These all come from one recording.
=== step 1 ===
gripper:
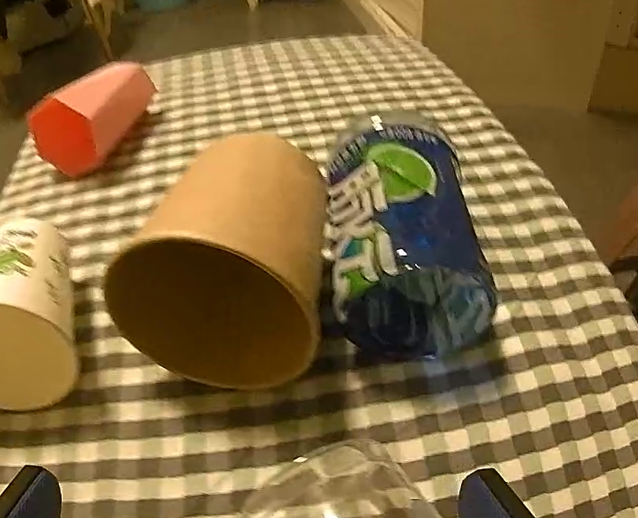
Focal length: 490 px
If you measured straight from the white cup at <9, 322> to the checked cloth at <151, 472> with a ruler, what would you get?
around 8.7cm
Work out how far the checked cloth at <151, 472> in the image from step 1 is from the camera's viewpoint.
around 17.9cm
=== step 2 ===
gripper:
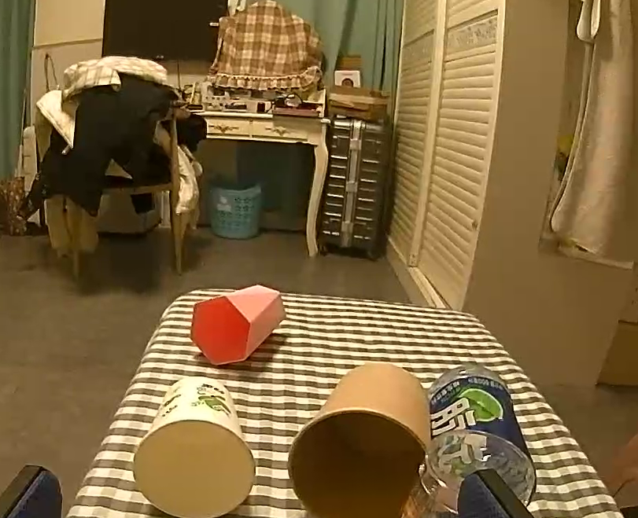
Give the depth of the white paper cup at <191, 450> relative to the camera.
around 24.5cm
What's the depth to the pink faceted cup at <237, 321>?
around 42.0cm
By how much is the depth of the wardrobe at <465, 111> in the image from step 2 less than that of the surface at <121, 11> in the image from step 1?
57.0cm
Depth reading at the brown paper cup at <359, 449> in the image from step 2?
around 31.9cm
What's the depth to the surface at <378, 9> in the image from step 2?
around 251.2cm
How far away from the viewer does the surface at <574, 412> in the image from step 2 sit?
around 133.1cm
